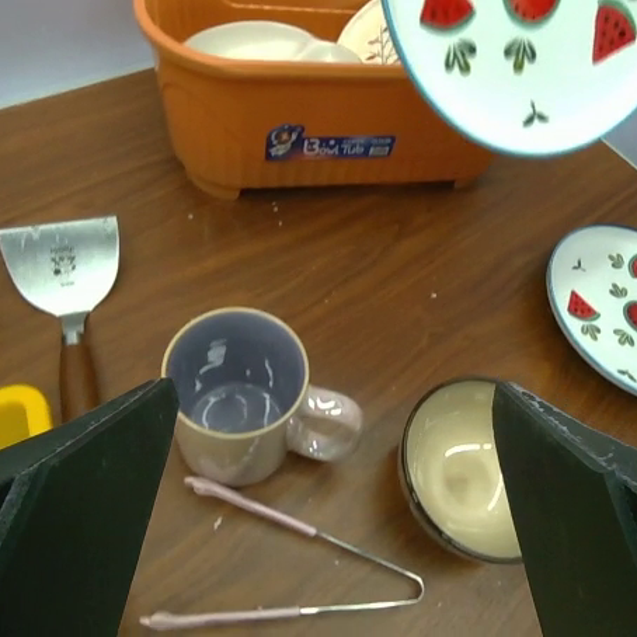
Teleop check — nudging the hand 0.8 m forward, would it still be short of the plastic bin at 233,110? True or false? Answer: false
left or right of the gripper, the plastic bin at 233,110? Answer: left
